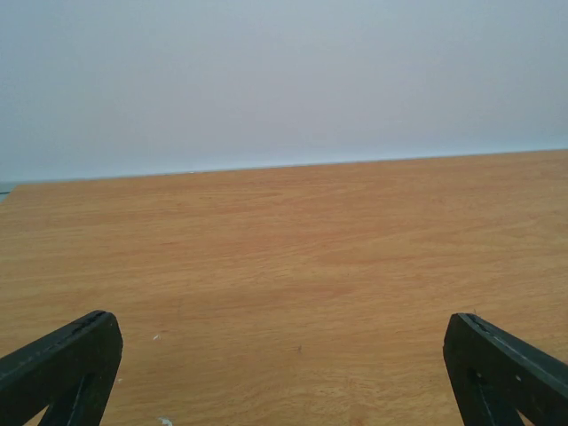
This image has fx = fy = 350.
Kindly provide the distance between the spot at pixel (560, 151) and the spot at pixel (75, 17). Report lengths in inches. 26.9 inches.
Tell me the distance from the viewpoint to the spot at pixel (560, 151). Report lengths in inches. 21.1 inches.
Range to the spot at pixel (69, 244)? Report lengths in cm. 32.8 centimeters.
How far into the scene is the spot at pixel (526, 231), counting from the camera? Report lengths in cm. 35.8 centimeters.
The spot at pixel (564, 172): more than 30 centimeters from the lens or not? Yep.
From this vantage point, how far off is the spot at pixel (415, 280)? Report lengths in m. 0.295 meters.
